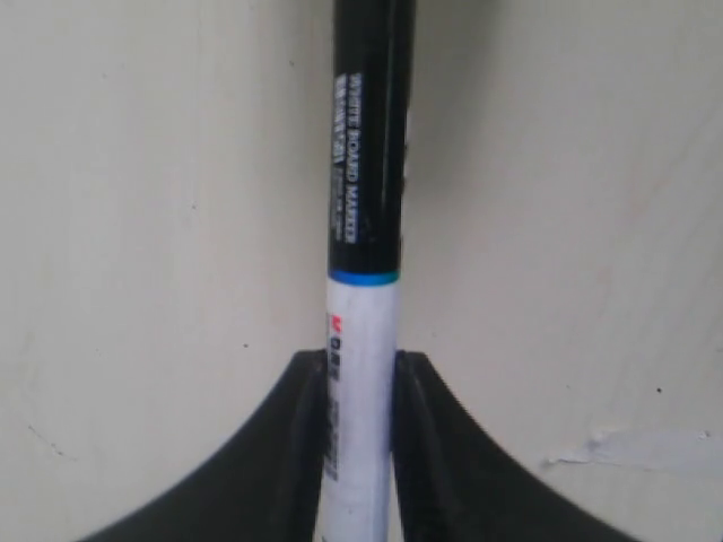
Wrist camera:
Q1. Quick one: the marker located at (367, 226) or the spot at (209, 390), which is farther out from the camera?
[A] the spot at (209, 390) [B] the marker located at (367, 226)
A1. A

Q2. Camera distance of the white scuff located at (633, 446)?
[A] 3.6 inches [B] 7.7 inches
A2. B

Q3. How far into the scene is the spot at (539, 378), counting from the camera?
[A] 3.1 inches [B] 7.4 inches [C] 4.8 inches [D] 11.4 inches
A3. B

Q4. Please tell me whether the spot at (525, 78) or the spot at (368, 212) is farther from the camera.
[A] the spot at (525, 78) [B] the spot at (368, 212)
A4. A

